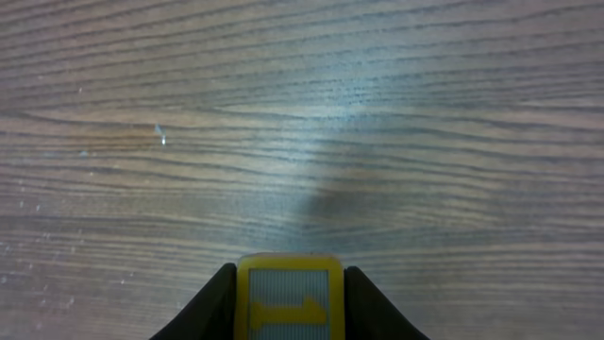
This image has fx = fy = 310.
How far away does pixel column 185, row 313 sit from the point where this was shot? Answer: Close to 2.6 inches.
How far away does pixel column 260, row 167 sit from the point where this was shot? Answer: Close to 7.6 inches.
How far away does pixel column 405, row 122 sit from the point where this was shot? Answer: Close to 7.1 inches.
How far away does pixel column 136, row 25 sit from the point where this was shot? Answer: Close to 7.7 inches.
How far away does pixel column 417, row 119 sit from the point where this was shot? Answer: Close to 7.0 inches.
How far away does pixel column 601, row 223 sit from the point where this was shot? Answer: Close to 6.7 inches.
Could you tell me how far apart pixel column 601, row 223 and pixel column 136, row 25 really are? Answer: Close to 11.9 inches.
